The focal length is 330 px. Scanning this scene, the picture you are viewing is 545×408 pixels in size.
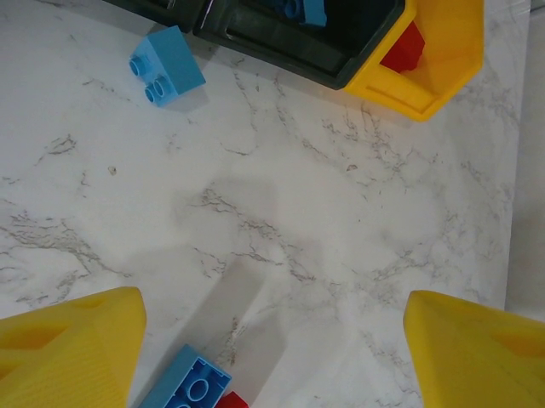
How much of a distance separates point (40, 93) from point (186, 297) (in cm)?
13.8

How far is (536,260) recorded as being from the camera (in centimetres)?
55.2

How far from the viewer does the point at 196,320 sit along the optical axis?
0.216 m

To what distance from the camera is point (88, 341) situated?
69 millimetres

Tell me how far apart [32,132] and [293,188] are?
0.170 m

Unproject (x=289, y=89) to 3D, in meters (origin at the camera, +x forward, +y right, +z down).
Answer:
(0.258, 0.014, -0.088)

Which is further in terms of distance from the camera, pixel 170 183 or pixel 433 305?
pixel 170 183

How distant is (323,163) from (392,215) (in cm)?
11.4

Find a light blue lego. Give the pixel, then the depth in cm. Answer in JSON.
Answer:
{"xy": [167, 65], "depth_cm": 16.9}

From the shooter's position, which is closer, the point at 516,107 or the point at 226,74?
the point at 226,74

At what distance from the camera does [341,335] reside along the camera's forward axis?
0.301 m

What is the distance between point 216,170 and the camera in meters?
0.223

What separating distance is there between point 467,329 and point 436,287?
0.381 meters

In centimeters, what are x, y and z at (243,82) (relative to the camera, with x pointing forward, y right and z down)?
(23.4, -1.9, -8.5)

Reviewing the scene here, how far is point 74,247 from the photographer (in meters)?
0.174

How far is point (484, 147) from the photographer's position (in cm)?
47.8

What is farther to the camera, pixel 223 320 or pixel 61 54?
pixel 223 320

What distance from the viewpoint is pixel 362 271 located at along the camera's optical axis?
0.318 m
